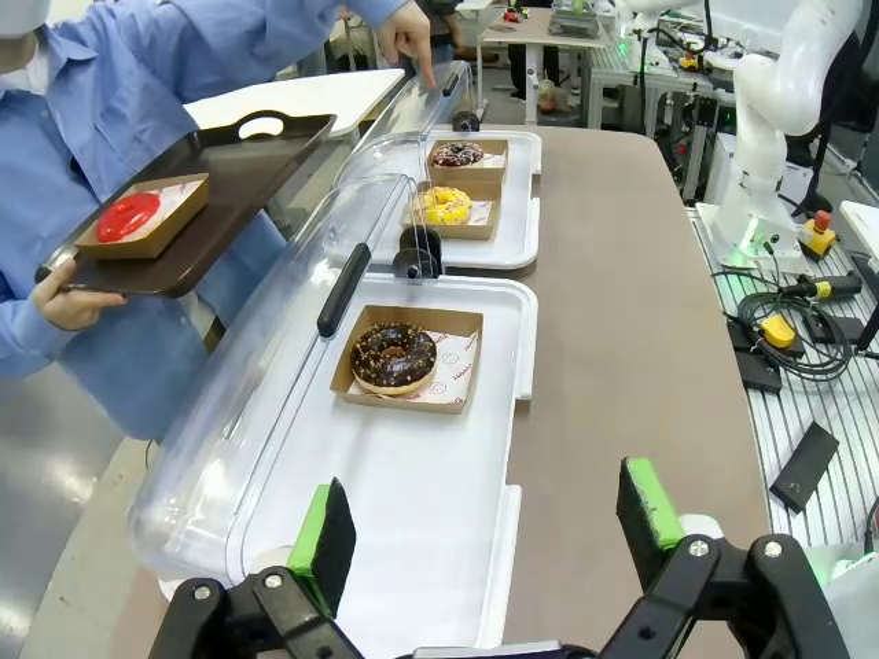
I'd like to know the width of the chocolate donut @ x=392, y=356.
approximately 0.095 meters
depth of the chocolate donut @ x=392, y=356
approximately 0.542 meters
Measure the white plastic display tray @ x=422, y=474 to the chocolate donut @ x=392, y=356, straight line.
approximately 0.143 meters
